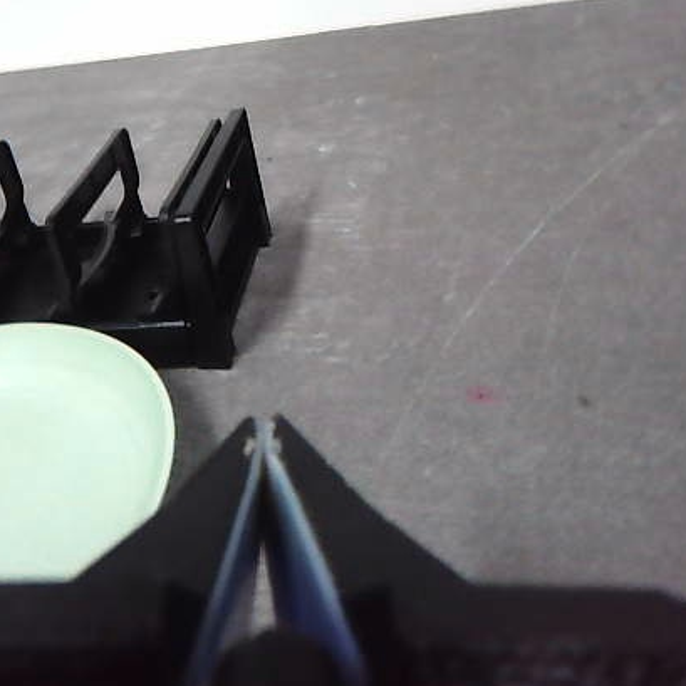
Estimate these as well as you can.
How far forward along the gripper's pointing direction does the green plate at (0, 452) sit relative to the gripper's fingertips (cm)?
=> About 17.5 centimeters.
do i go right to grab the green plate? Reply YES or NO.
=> NO
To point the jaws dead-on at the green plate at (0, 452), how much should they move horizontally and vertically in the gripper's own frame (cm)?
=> Left: 11.4 centimeters, down: 11.1 centimeters.
